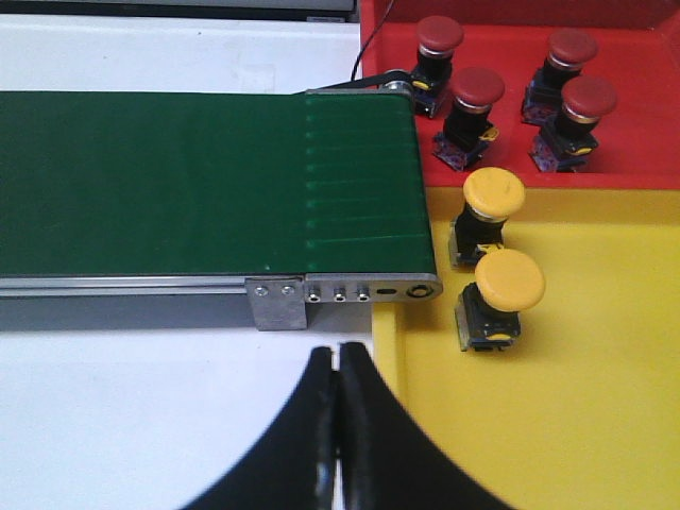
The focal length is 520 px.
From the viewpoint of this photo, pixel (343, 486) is 103 mm away.
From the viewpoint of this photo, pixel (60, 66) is 490 mm away.
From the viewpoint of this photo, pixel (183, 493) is 299 mm away.
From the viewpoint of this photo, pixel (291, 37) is 522 mm away.
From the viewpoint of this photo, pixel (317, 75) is 492 mm away.
